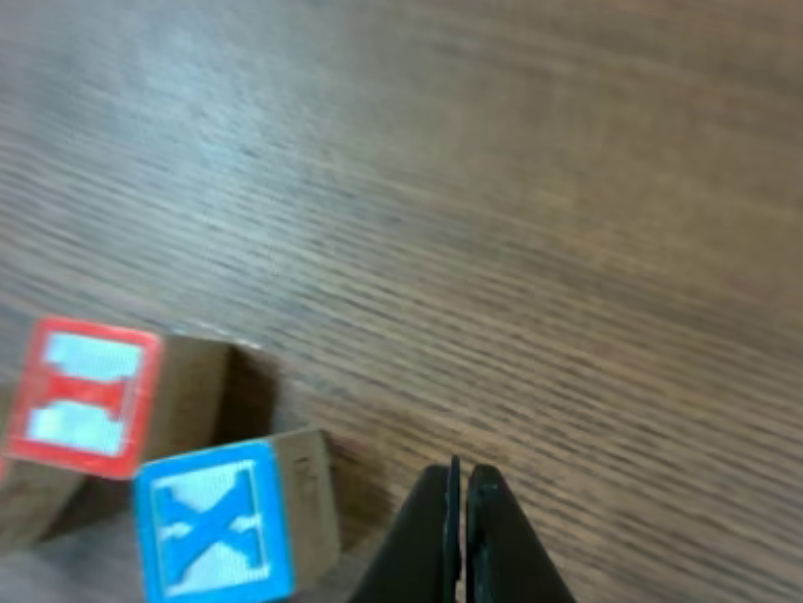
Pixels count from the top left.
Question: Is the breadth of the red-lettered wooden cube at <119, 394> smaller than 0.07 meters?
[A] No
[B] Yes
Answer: [B]

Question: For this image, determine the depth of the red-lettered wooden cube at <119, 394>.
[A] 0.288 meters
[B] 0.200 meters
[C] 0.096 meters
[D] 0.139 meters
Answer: [D]

